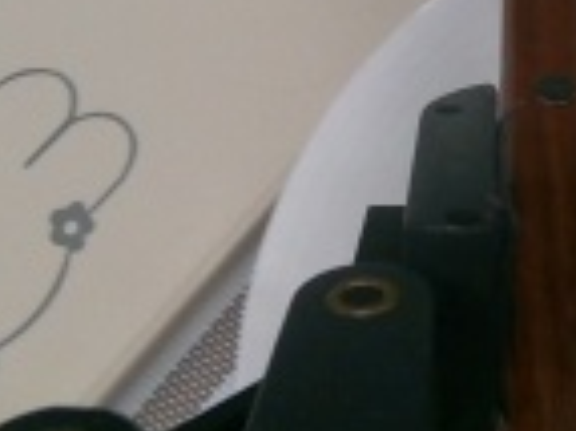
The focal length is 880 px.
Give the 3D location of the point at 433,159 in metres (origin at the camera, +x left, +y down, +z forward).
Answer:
(-0.013, -0.005, 0.080)

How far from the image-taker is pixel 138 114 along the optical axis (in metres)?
0.235

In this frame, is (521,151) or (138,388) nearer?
(521,151)

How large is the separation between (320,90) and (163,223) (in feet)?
0.162

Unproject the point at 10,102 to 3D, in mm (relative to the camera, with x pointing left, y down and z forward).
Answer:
(69, -30, 247)

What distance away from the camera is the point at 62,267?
0.227 m

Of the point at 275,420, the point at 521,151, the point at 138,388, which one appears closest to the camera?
the point at 275,420

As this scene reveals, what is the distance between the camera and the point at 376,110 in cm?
18.2

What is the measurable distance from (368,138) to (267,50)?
0.198 ft

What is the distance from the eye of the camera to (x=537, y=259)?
8.4 cm

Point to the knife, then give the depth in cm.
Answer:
(549,183), 8.9 cm

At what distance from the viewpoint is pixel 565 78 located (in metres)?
0.096

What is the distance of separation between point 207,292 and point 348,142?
2.15 inches

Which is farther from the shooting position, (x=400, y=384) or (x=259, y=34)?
(x=259, y=34)

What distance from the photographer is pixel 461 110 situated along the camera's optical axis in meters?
0.091

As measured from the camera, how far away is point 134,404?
21.3 centimetres

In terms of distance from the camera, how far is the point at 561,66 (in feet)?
0.317

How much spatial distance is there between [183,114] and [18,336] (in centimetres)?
6.4
